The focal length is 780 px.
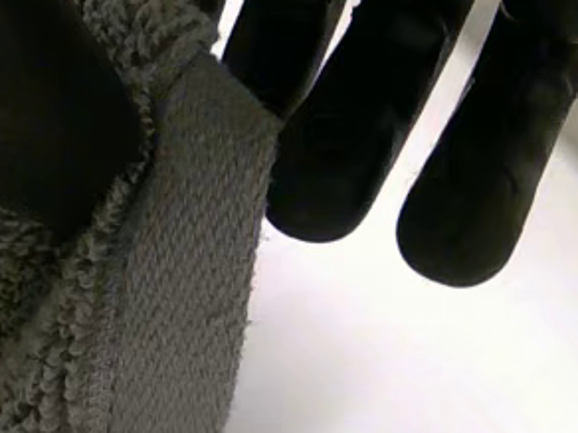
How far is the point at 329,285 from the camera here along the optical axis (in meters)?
0.33

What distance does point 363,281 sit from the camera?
34.6 cm

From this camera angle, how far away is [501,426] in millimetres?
336

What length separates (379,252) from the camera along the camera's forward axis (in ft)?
1.21

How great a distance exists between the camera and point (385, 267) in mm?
363

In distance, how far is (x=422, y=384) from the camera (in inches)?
12.74

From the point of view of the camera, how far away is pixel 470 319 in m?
0.38

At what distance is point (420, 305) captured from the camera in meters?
0.36
